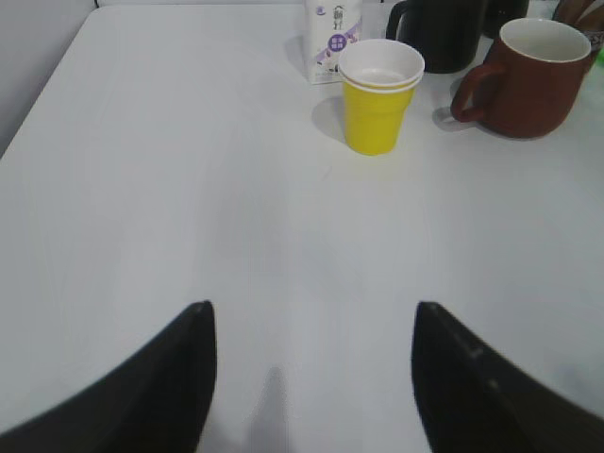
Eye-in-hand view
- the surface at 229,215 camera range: 38.4cm
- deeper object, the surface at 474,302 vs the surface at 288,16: the surface at 288,16
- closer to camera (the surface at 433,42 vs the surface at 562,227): the surface at 562,227
